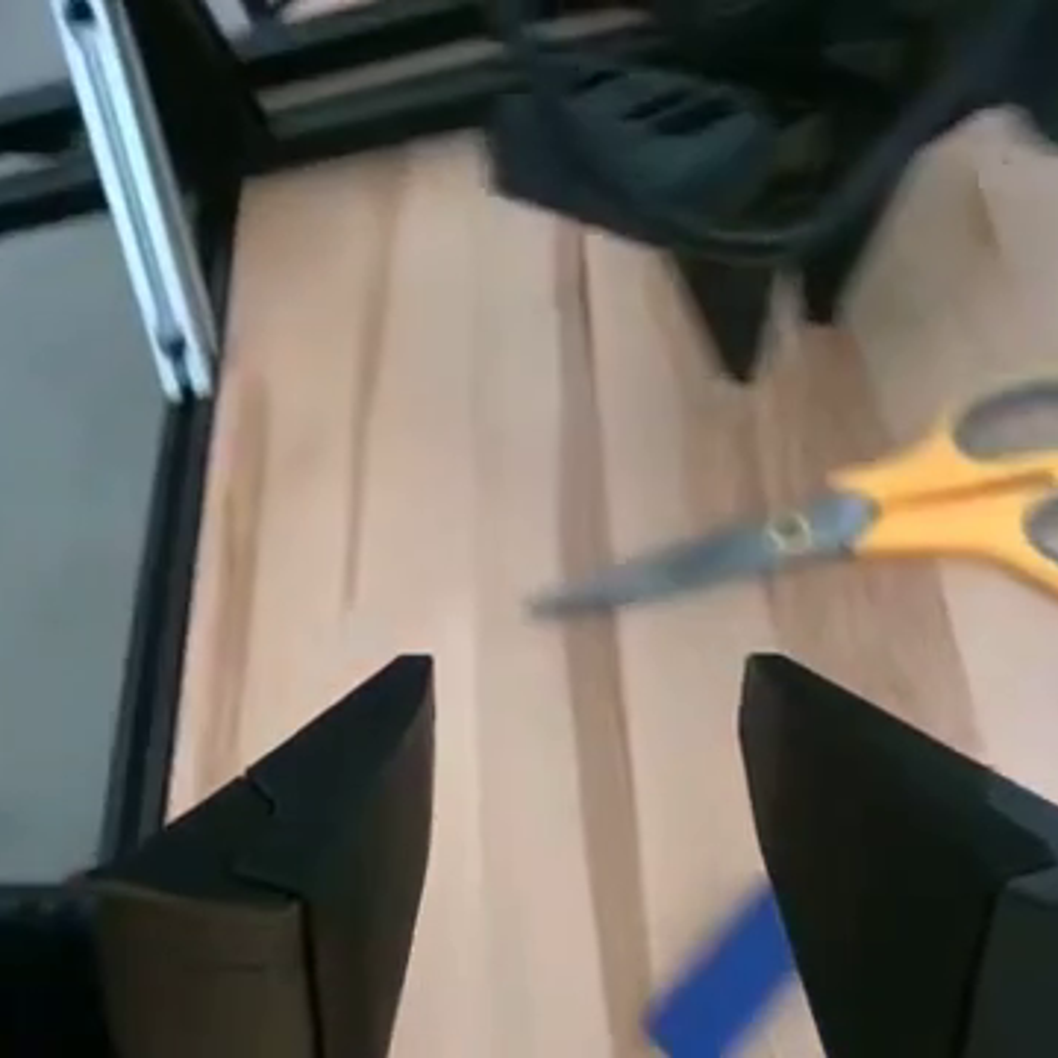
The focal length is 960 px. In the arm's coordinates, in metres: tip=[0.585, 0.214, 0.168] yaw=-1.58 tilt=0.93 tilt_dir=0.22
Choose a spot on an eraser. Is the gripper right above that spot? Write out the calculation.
Eraser: pixel (727, 965)
Spot straight below the gripper: (717, 914)
Gap right in the image ~ 0.001 m
Gap up in the image ~ -0.012 m
Image right, in the arm's axes = (cos(yaw), sin(yaw)) = (cos(-1.58), sin(-1.58)) = (-0.009, -1.000)
Image up, in the arm's axes = (-sin(yaw), cos(yaw)) = (1.000, -0.009)
Move = gap right * image right + gap up * image up = 0.001 * (-0.009, -1.000) + (-0.012) * (1.000, -0.009) = (-0.012, -0.001) m
Target = tip + move = (0.585, 0.214) + (-0.012, -0.001) = (0.573, 0.213) m
Distance to move = sqrt((-0.012)**2 + (-0.001)**2) = 0.012 m
Lined up (within 0.02 m)? 0.012 < 0.02, so yes
